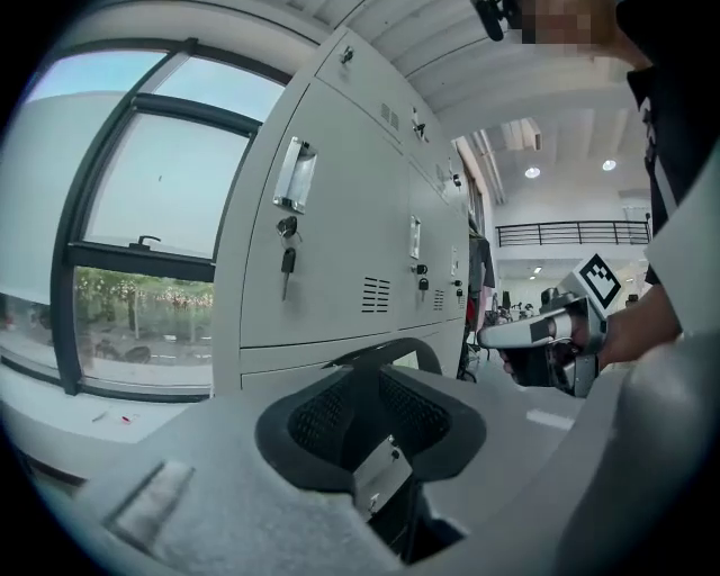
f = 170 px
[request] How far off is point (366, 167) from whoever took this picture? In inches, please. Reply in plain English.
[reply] Point (366, 167) is at a depth of 11 inches.
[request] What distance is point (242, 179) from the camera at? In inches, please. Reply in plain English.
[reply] The camera is separated from point (242, 179) by 6 inches.
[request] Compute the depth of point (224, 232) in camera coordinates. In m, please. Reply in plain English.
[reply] The range from the camera to point (224, 232) is 0.14 metres.
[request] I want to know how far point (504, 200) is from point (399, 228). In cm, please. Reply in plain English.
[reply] The direct distance between point (504, 200) and point (399, 228) works out to 775 centimetres.
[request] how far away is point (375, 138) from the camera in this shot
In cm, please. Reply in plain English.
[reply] From where the picture was taken, point (375, 138) is about 28 centimetres away.
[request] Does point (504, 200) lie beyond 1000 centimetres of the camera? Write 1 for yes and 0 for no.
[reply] 0
